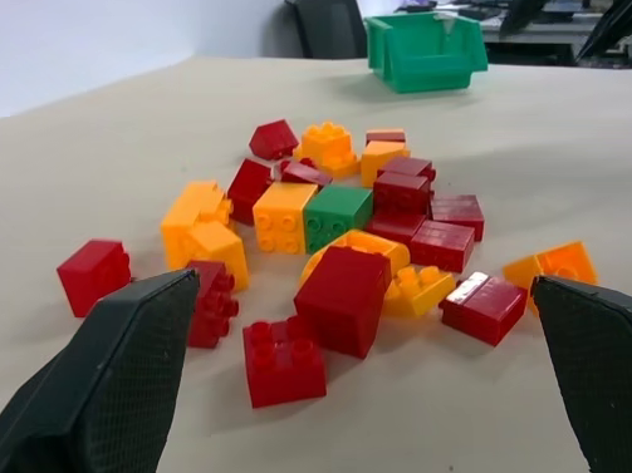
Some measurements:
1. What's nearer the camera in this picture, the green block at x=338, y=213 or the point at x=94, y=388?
The point at x=94, y=388.
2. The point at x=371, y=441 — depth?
18.3 cm.
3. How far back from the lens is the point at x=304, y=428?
19.1 cm.
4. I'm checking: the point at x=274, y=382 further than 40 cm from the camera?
No.
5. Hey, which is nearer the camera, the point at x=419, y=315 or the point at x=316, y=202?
The point at x=419, y=315.
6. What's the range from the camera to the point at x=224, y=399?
20.7 cm.
